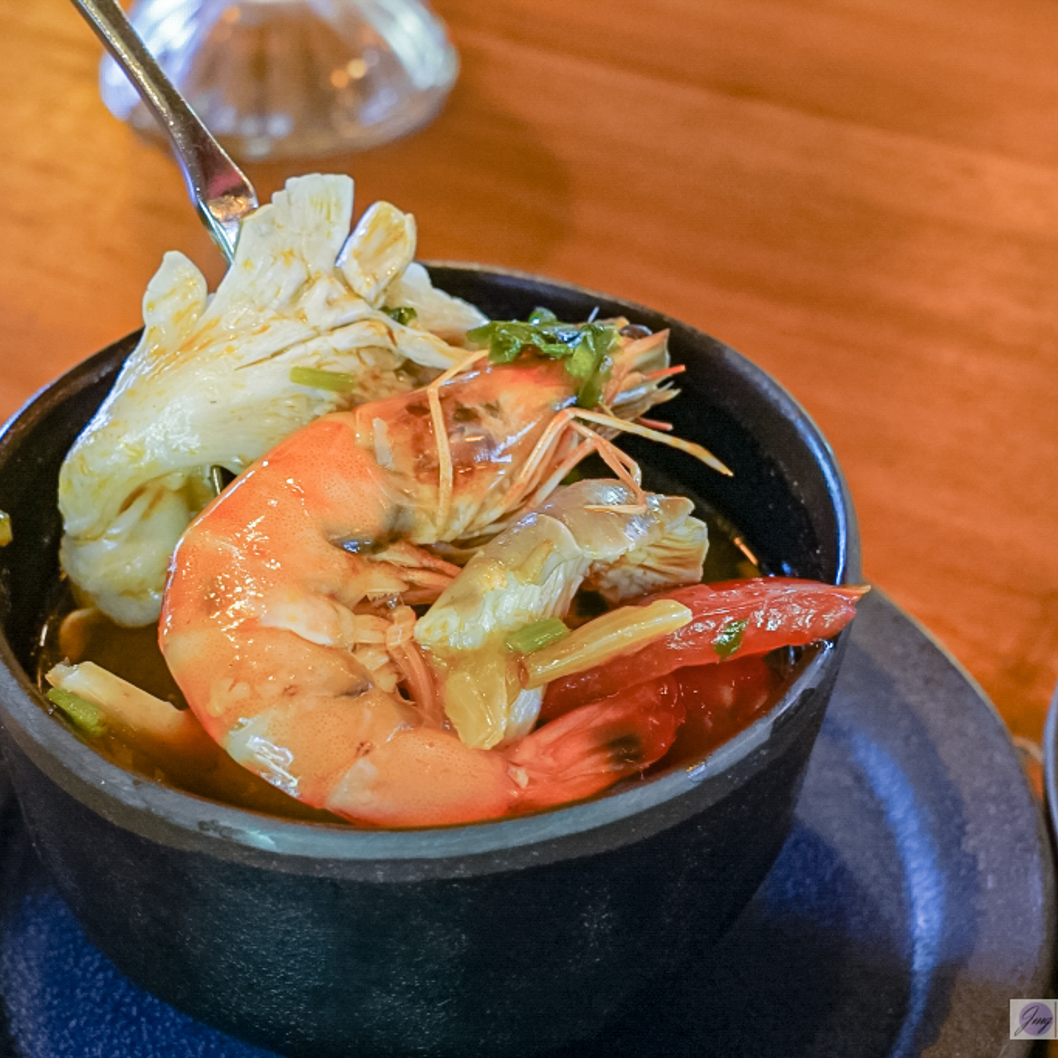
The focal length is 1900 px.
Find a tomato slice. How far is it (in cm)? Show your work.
Location: (716, 635)
Endpoints: (544, 696), (858, 587)
Size in the image = √((858 - 544)² + (696 - 587)²) = 332 px
Real size ≈ 4.6 cm
Depth = focal length × real size / size in the image = 1900 × 4.6 / 332 = 26.3 cm
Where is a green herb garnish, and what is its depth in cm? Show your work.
Location: (553, 346)
Endpoints: (474, 327), (609, 364)
Size in the image = √((609 - 474)² + (364 - 327)²) = 140 px
Real size ≈ 2.1 cm
Depth = focal length × real size / size in the image = 1900 × 2.1 / 140 = 28.5 cm
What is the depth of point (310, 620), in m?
0.26
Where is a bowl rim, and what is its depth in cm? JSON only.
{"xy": [358, 840], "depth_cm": 22.8}
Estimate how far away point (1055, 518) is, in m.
0.39
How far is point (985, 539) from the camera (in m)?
0.39
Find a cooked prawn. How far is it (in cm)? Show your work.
Location: (360, 575)
Endpoints: (268, 779), (654, 336)
Size in the image = √((654 - 268)² + (779 - 336)²) = 588 px
Real size ≈ 8.2 cm
Depth = focal length × real size / size in the image = 1900 × 8.2 / 588 = 26.5 cm
